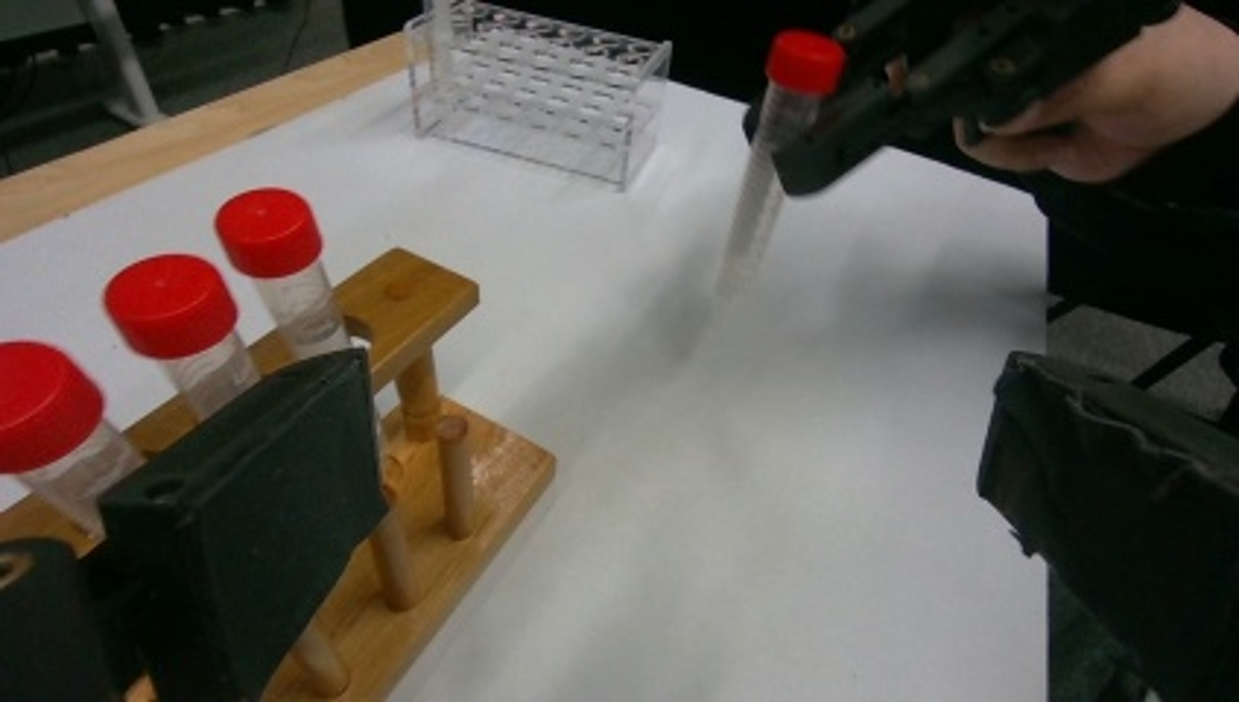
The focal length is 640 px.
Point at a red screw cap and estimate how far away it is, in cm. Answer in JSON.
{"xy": [48, 393], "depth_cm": 10.4}
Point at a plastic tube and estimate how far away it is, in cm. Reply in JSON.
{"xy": [807, 54], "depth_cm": 18.4}
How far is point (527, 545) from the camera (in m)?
0.236
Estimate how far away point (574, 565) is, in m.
0.233
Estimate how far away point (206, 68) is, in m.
1.825
